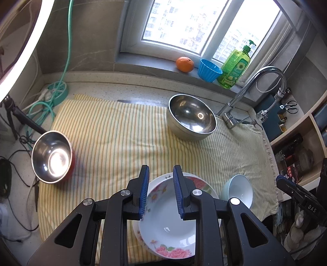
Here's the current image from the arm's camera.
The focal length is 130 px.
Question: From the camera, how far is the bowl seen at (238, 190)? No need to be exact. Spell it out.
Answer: twenty-eight centimetres

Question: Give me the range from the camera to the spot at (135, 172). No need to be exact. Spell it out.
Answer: twenty-seven centimetres

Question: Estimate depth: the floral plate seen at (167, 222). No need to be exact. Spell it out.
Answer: twenty-one centimetres

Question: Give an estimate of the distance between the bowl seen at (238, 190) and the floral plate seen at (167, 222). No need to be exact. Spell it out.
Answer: twenty-two centimetres

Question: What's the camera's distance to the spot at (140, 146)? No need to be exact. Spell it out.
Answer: thirty centimetres

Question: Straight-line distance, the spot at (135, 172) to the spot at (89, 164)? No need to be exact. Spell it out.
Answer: eleven centimetres

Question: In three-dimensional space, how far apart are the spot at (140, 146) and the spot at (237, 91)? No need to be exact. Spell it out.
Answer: sixty centimetres

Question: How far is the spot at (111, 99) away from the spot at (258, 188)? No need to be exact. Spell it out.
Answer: sixty-five centimetres

